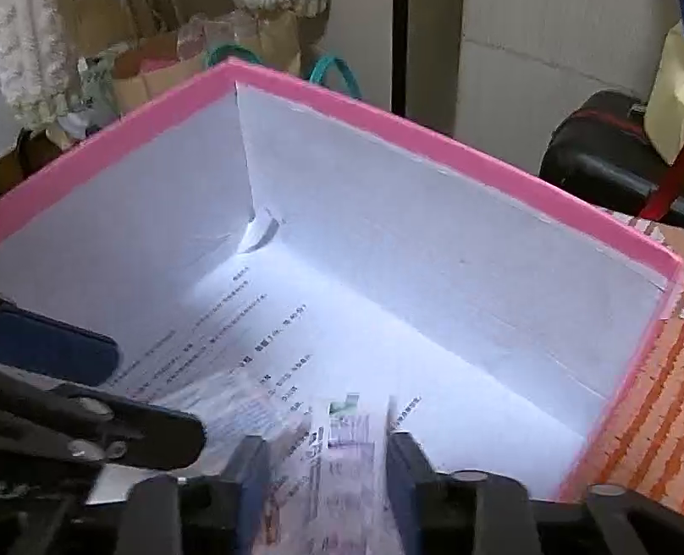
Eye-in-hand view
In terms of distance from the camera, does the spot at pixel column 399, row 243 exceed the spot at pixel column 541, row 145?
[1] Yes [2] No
2

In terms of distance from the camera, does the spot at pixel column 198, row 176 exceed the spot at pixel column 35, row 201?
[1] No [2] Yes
2

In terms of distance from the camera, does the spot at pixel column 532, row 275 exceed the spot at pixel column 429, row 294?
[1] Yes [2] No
2

